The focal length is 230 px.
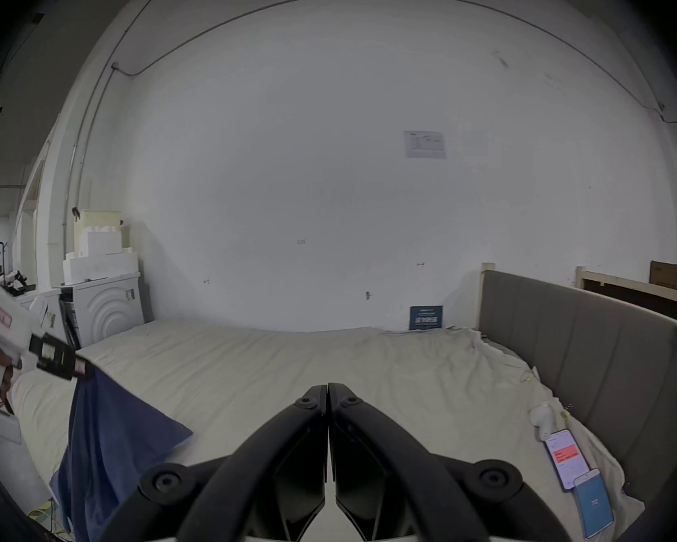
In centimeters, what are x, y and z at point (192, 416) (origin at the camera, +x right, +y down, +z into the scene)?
(-37.9, 37.1, 43.5)

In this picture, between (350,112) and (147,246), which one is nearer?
(350,112)

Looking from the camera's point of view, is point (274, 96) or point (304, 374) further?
point (274, 96)

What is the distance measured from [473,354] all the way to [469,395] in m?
0.257

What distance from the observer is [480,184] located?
1024mm

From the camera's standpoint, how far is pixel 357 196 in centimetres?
112.2

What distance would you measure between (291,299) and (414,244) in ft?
2.294

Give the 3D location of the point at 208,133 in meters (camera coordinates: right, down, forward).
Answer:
(-0.840, -0.923, 1.192)

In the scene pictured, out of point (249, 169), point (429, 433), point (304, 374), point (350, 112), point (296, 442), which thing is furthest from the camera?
point (249, 169)

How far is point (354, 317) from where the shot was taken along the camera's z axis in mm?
1174

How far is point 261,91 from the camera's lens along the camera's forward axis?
3.686 ft

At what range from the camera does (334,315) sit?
1186 millimetres

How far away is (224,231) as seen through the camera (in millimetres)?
1232

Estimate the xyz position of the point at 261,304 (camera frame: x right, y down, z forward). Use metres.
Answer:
(-0.435, 0.187, 1.237)

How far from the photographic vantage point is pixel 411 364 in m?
0.722

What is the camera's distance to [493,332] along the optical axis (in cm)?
81.2

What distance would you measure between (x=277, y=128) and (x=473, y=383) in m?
1.483

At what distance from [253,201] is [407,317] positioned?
103.8cm

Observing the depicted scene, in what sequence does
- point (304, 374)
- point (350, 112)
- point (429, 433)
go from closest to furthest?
1. point (429, 433)
2. point (304, 374)
3. point (350, 112)

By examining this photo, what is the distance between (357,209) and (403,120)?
0.569 metres

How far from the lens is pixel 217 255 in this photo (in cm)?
125.2

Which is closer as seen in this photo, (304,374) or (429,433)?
(429,433)

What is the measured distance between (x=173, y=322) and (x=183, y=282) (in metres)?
0.275
